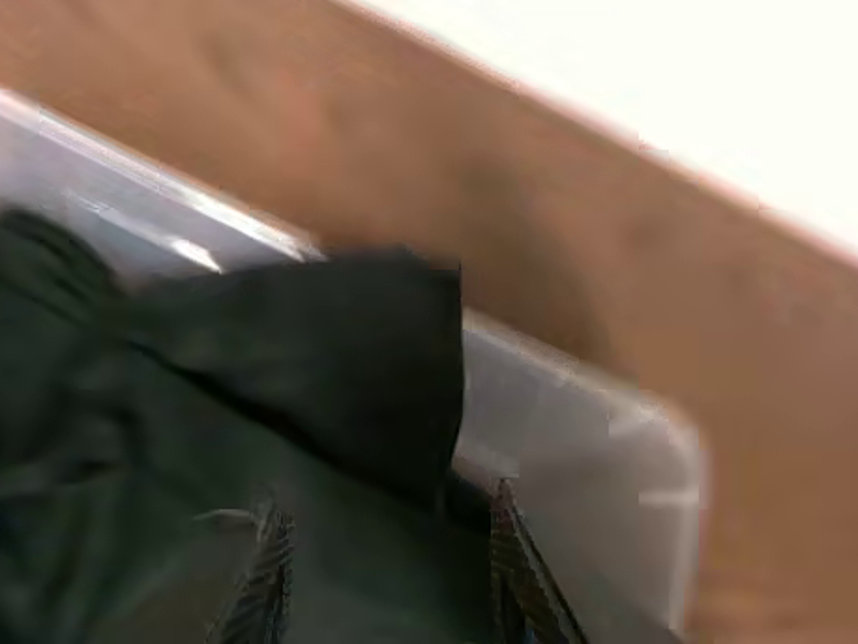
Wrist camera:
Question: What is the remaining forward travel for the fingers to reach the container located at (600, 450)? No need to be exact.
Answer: 0.17 meters.

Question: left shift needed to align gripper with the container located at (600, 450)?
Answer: No.

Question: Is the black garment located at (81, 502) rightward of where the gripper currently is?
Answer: No.

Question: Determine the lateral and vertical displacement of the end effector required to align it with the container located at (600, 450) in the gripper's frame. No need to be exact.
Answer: Right 0.10 meters, down 0.11 meters.

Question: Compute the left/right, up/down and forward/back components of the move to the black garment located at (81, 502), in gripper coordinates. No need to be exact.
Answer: Left 0.10 meters, down 0.07 meters, forward 0.08 meters.

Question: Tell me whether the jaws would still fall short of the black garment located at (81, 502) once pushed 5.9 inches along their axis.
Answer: No.

